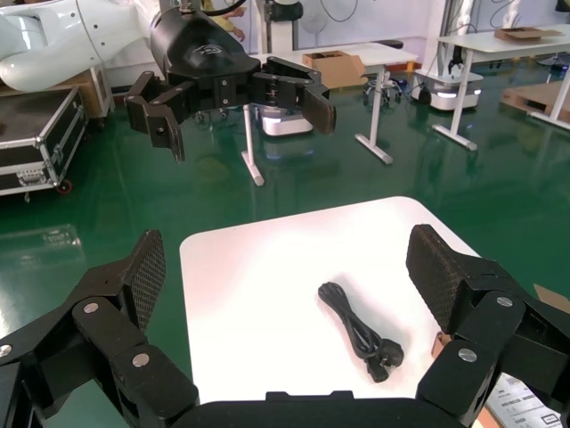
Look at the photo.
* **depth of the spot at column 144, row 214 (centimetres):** 230.8
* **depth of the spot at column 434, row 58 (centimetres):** 363.0
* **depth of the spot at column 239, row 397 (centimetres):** 55.1
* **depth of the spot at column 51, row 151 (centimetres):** 225.4
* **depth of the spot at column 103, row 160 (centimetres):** 294.7
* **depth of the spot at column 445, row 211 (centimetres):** 232.0
